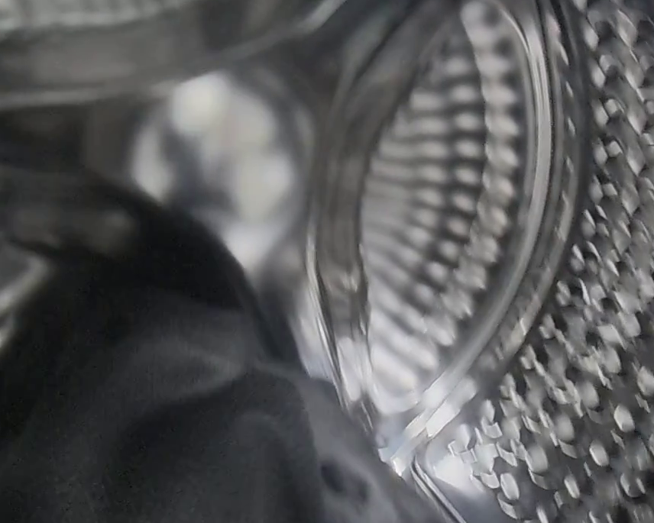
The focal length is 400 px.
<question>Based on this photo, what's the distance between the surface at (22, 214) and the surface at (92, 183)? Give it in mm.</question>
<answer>39</answer>
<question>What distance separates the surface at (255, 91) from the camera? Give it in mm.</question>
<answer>178</answer>
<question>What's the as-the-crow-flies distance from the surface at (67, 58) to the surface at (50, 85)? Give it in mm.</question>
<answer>14</answer>
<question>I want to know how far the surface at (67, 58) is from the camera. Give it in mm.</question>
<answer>146</answer>
